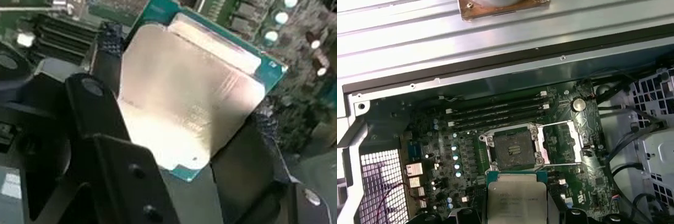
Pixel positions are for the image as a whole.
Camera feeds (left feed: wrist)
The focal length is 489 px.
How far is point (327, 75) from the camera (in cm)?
33.8
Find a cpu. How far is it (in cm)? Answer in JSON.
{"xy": [194, 88], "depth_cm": 14.2}
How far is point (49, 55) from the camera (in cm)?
33.4
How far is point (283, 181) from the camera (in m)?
0.126
